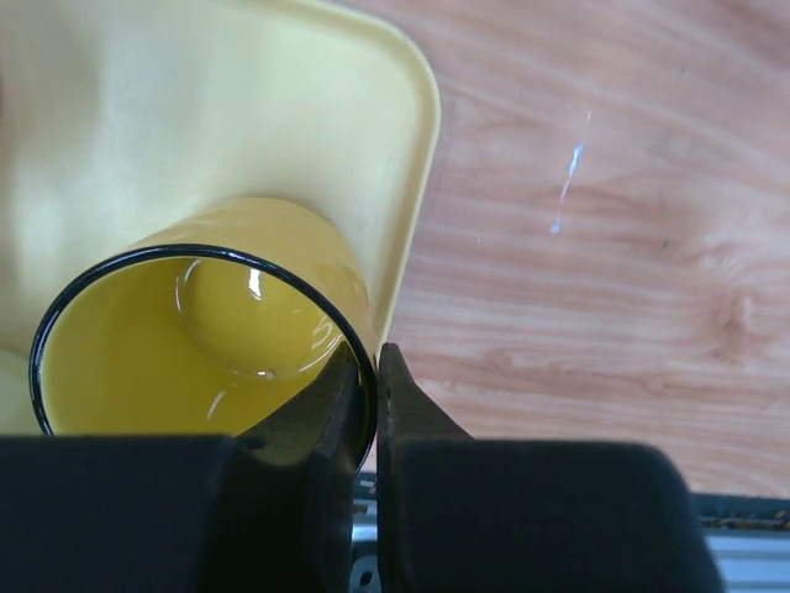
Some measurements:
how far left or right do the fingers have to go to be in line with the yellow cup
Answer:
left by 0.070 m
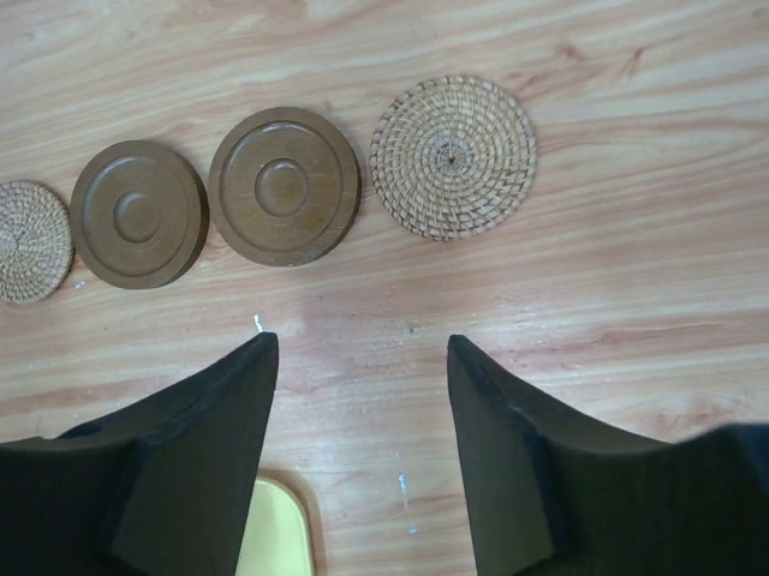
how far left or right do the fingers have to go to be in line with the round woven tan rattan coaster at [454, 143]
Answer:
right by 0.054 m
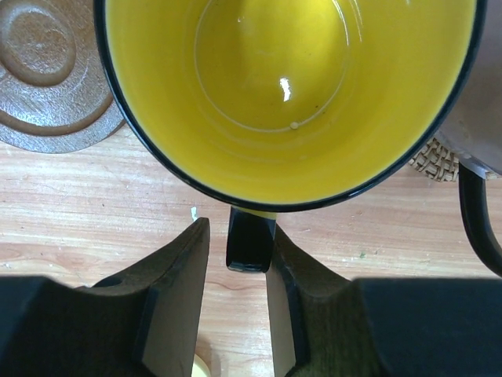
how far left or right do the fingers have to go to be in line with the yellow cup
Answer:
right by 0.021 m
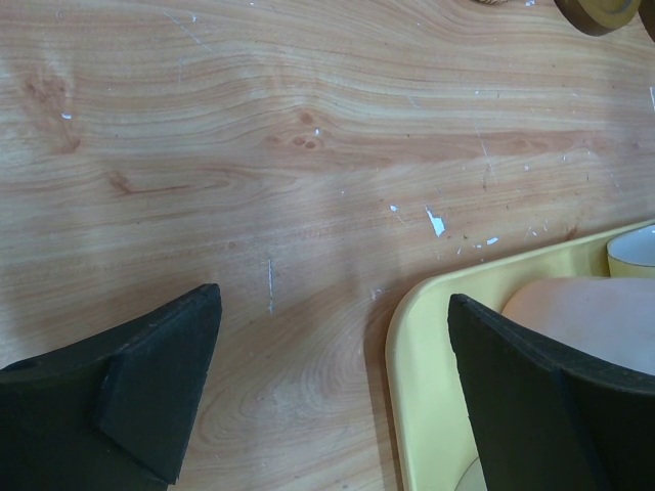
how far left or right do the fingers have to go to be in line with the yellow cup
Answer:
right by 0.196 m
